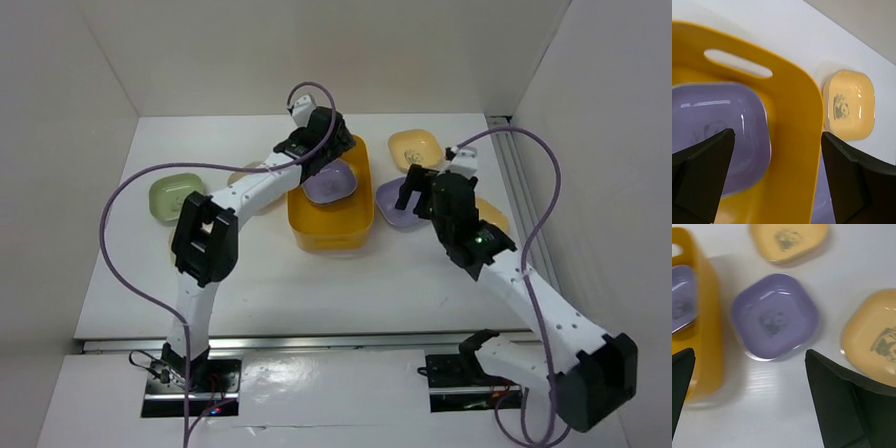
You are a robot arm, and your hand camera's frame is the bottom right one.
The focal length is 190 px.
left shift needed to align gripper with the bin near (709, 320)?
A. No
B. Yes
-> B.
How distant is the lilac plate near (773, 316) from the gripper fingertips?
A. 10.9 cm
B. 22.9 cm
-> B.
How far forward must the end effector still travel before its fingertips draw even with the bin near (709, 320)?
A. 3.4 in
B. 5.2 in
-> B.
